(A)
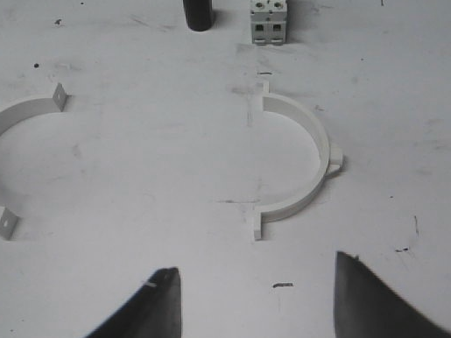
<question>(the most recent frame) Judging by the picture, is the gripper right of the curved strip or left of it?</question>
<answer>right</answer>
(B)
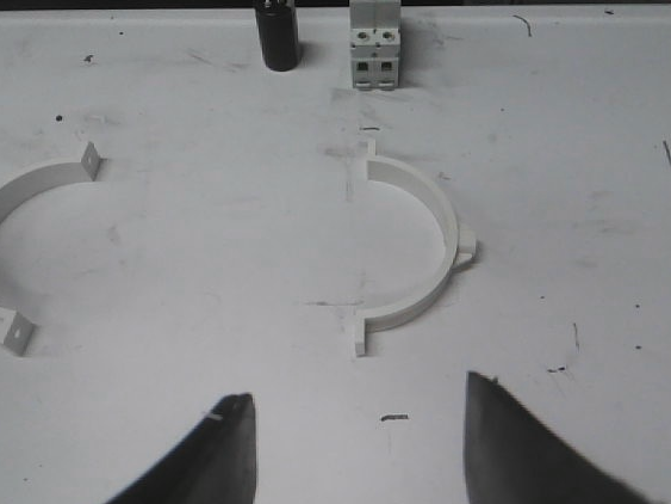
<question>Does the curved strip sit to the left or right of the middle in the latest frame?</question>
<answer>left</answer>
